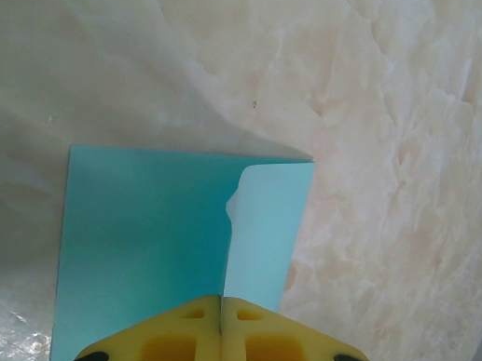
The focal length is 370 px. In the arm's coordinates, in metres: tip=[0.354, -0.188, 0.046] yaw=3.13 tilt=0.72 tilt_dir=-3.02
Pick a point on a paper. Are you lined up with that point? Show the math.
Paper: pixel (147, 237)
Where the gripper would land, going straight down: (156, 264)
Offset right in the picture ≈ -0.003 m
Offset up in the picture ≈ 0.010 m
Picture right, in the arm's axes = (cos(yaw), sin(yaw)) = (cos(3.13), sin(3.13)) = (-1.000, 0.012)
Picture up, in the arm's axes = (-sin(yaw), cos(yaw)) = (-0.012, -1.000)
Move = offset right × picture right + offset up × picture up = -0.003 × (-1.000, 0.012) + 0.010 × (-0.012, -1.000) = (0.003, -0.010) m
New position = tip + move = (0.354, -0.188) + (0.003, -0.010) = (0.357, -0.198) m
Distance to move = √(0.003² + (-0.010)²) = 0.010 m
Lined up (within 0.02 m)? 0.010 < 0.02, so yes
